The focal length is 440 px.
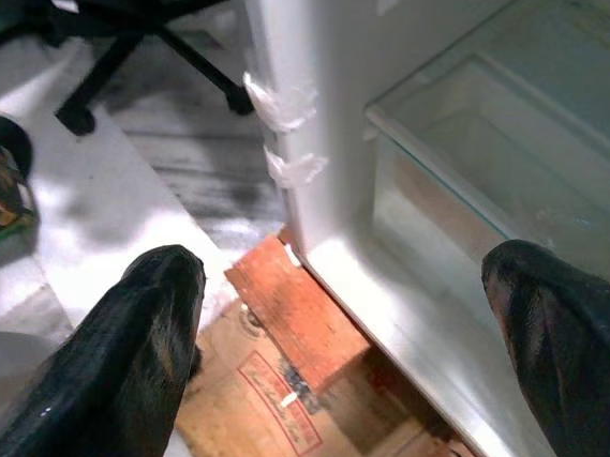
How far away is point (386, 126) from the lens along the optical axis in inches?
13.65

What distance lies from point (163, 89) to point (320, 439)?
79.1cm

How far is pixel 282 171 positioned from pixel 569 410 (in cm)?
30.7

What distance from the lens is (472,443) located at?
0.444 meters

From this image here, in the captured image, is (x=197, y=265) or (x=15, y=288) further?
(x=15, y=288)

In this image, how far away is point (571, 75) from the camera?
0.379 meters

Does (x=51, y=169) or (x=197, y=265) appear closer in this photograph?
(x=197, y=265)

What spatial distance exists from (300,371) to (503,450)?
0.237 m

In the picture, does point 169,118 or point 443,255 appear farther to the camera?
point 169,118

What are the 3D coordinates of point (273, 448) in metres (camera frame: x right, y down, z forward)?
(-0.048, 0.339, 0.660)

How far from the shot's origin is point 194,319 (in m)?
0.094

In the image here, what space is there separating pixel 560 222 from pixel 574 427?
1.048ft

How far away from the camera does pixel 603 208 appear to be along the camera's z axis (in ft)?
1.128

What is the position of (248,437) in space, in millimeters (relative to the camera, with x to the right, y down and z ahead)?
(-89, 325, 671)

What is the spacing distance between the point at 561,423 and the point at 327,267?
461 mm

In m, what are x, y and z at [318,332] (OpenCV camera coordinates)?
(0.017, 0.133, 0.552)

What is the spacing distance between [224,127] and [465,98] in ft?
2.049

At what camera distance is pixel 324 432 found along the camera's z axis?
0.663 metres

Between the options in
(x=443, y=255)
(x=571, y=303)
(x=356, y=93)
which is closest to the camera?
(x=571, y=303)

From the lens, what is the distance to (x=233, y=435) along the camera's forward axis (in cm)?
67.3

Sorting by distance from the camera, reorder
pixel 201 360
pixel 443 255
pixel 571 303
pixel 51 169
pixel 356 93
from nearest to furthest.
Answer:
pixel 571 303 → pixel 356 93 → pixel 443 255 → pixel 201 360 → pixel 51 169

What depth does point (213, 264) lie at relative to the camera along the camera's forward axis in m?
0.805

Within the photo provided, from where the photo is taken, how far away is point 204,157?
903mm
